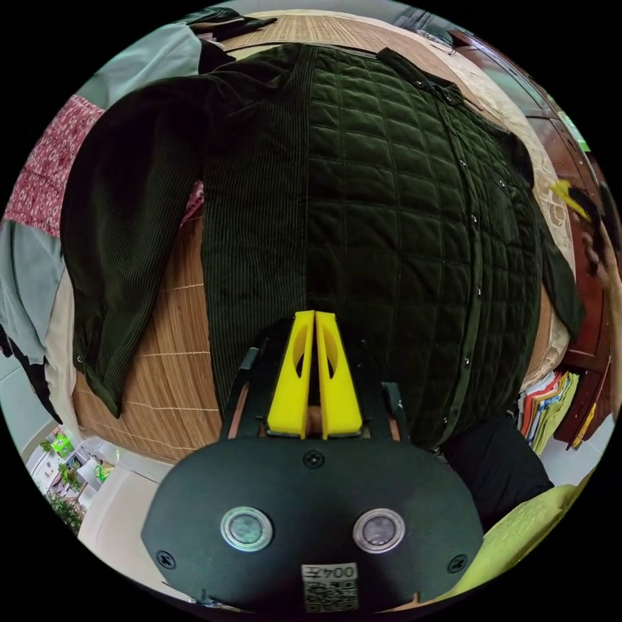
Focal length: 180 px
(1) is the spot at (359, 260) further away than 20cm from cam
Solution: No.
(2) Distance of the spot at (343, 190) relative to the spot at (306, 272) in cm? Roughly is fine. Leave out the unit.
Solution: 7
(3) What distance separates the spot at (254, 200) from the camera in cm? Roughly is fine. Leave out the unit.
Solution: 11
